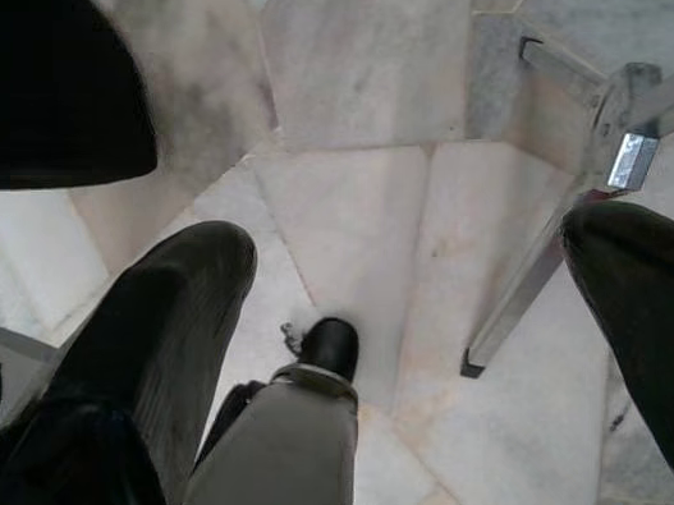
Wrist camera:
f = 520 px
In camera coordinates, point (429,111) has a depth of 61.4 cm.
The distance between the lens and point (367,77) is 61.9 cm.
Point (375,359) lies at roughly 63.0 cm from the camera.
The z-distance from the camera to point (569,455) is 61.6 cm.
The camera's distance to point (530,72) comes out to 60.1 cm.
Point (622,207) appears at a camera distance of 9.0 cm.
The real-world distance between point (530,72) and point (569,455) is approximately 46.0 cm.
The camera's distance to point (622,243) comes out to 8.2 cm.
